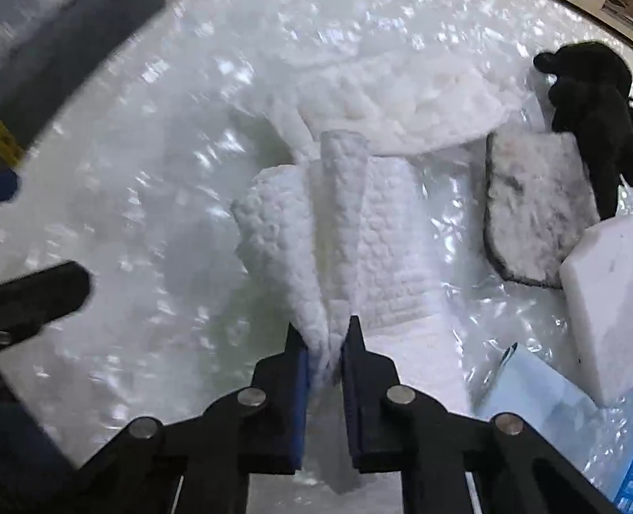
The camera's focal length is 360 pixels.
Operator: Any white sponge block in view?
Robot: yes
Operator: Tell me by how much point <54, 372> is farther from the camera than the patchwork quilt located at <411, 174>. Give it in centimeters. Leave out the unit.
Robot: can't see any patchwork quilt
Operator: Do you see a white textured cloth anywhere?
Robot: yes
Operator: What is the Euclidean distance between point <201, 187> and the black plush toy located at <597, 105>? Give it in centimeters. Leave out the unit.
Robot: 24.1
